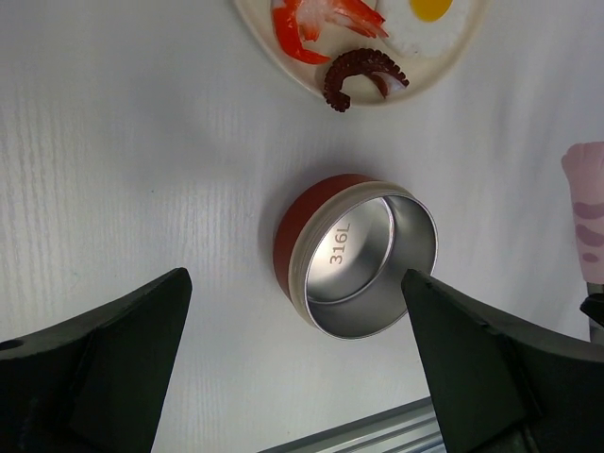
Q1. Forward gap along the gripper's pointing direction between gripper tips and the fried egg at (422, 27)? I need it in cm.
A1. 18.9 cm.

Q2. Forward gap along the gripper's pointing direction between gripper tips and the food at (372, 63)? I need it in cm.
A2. 15.0 cm.

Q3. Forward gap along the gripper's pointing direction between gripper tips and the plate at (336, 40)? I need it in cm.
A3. 15.4 cm.

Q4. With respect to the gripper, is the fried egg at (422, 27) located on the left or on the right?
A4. Right.

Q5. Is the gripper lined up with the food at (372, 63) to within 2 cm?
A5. No.

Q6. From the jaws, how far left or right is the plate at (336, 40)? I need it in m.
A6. 0.021 m to the right.

